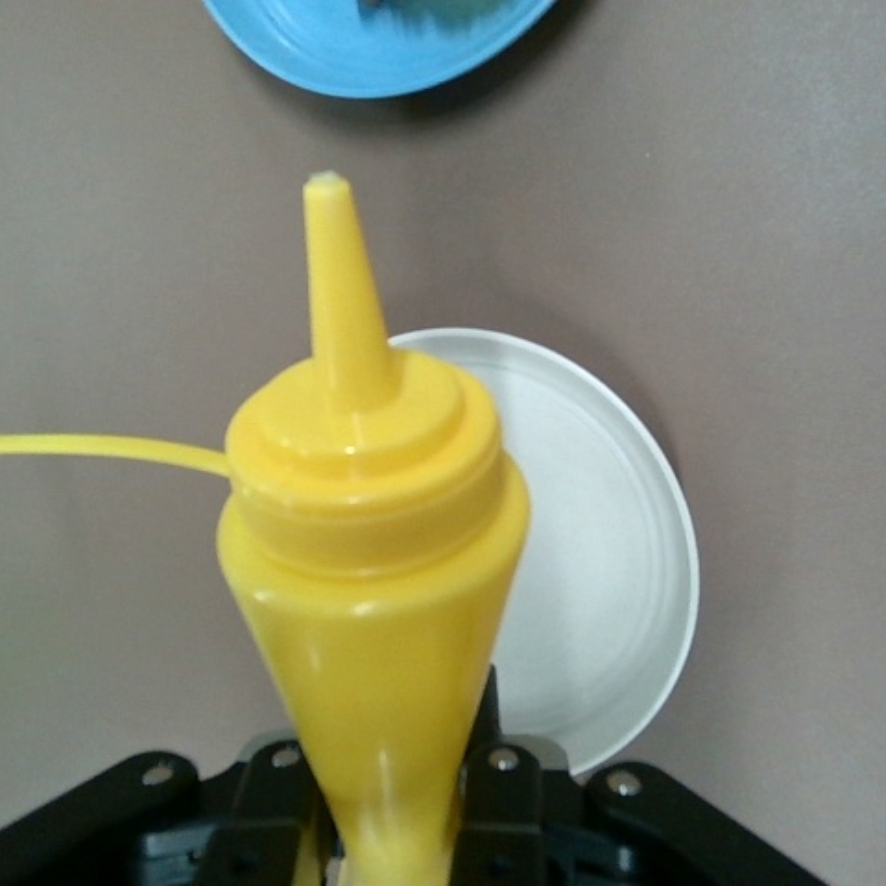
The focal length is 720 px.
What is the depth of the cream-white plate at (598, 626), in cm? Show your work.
Physical size ≈ 16.9 cm
Opposite edges: (516, 338), (630, 741)
Size in the image = sqrt((630 - 516)^2 + (741 - 338)^2) = 419 px
Depth = focal length * physical size / size in the image = 720 * 16.9 / 419 = 29.0 cm
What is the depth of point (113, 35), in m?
0.339
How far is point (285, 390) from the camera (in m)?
0.094
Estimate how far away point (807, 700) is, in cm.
29.0
